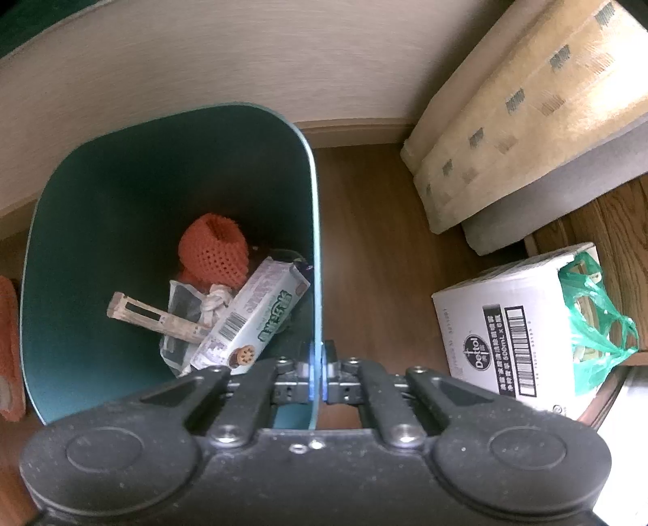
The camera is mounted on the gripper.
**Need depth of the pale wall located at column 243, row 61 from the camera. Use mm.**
225 mm

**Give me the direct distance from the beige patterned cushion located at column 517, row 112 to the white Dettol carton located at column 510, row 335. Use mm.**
240 mm

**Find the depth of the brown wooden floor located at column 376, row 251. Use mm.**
419 mm

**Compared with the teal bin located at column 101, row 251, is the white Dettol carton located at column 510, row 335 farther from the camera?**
Yes

